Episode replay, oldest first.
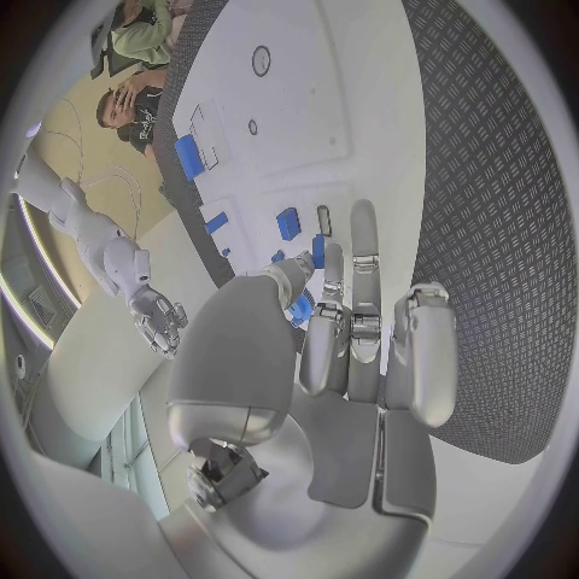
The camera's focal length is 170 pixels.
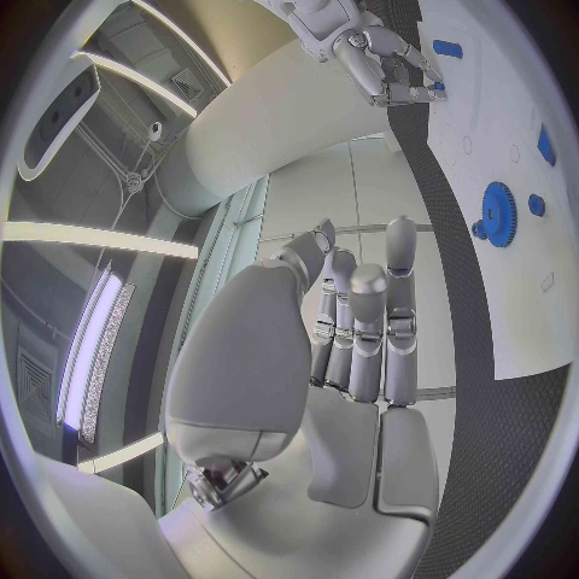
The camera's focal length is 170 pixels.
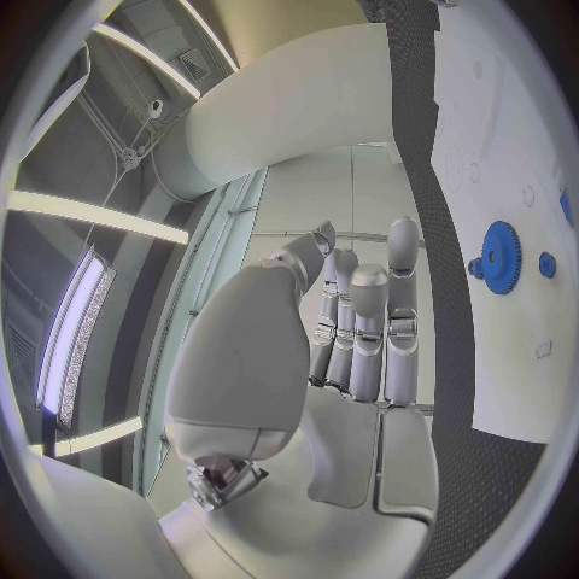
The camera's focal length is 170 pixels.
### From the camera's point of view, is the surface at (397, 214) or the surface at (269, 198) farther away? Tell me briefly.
Probably the surface at (269, 198).

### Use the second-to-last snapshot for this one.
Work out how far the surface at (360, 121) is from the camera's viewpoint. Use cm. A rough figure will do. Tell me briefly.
Estimated at 73 cm.

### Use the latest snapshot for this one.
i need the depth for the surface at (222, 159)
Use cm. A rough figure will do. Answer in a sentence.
I'd say 114 cm.

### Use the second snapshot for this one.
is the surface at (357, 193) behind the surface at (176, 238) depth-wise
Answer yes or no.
no

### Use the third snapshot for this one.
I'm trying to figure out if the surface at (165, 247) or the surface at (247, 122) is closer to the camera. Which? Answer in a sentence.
The surface at (247, 122) sits closer.

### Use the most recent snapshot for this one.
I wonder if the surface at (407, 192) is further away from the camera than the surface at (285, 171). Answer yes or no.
no

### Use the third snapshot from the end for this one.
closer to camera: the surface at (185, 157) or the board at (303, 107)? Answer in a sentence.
I'd say the board at (303, 107).

